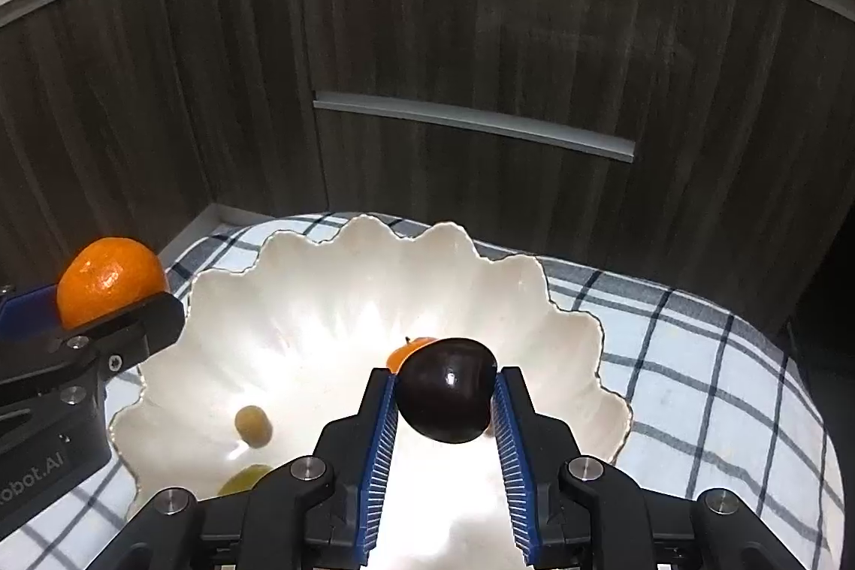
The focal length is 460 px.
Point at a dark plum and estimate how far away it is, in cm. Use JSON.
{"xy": [448, 381], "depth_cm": 10.8}
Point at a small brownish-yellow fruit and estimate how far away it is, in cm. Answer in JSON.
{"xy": [252, 425], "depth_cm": 25.5}
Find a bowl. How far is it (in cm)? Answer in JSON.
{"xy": [289, 336], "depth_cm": 31.5}
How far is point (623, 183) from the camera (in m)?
0.729
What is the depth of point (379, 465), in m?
0.088
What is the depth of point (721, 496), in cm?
6.5
